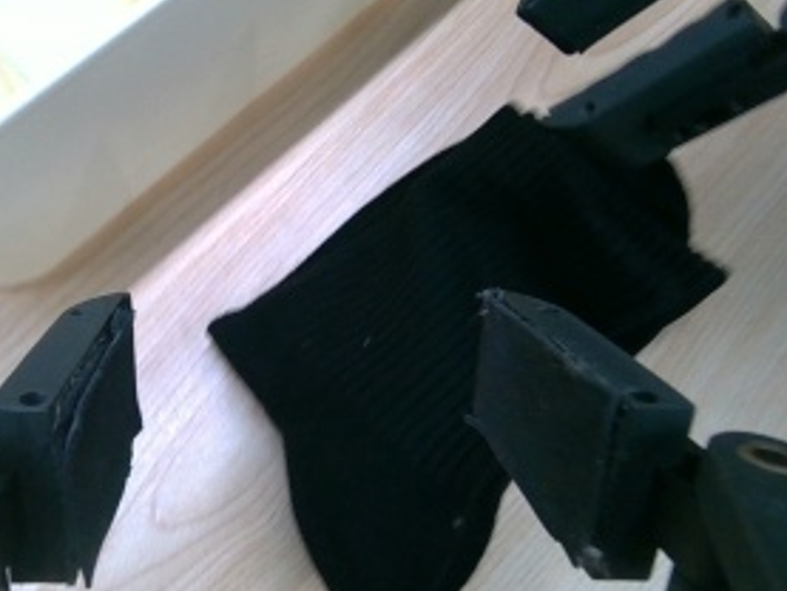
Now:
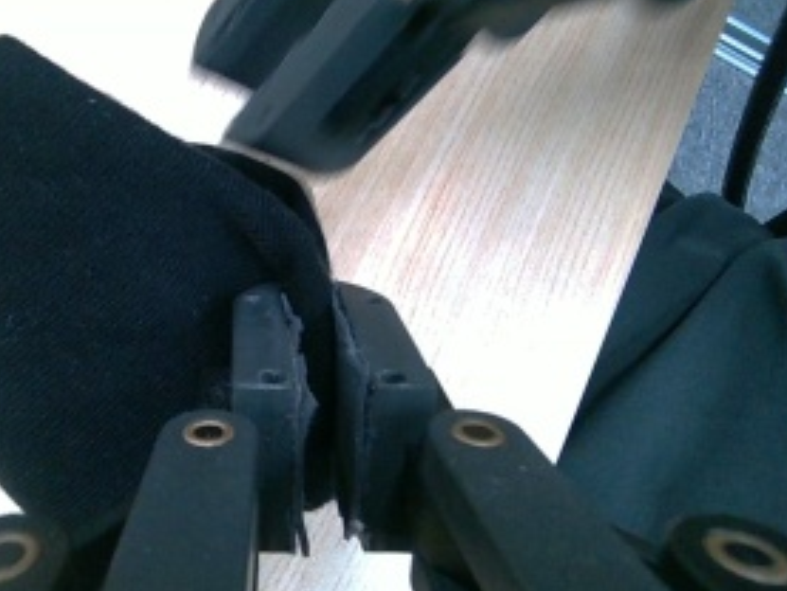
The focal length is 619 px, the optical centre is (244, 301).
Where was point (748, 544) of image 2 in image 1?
on the gripper
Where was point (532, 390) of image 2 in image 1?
hidden
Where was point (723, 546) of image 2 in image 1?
on the gripper
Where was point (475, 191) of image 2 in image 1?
[724, 321]
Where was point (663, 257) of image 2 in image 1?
out of view
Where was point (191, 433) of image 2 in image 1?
on the gripper
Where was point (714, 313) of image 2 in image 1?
out of view
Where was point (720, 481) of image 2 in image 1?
out of view
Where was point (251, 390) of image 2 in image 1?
on the gripper
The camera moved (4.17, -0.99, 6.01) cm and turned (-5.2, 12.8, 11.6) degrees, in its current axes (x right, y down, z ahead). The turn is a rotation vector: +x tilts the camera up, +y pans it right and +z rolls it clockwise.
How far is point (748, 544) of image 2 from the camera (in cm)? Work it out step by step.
Match in image 1: it moves with the camera, so can't triangulate
Depth by eye: about 5.6 cm
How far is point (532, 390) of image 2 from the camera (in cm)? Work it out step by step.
Match in image 1: hidden, so can't triangulate
Depth by eye: about 14.6 cm
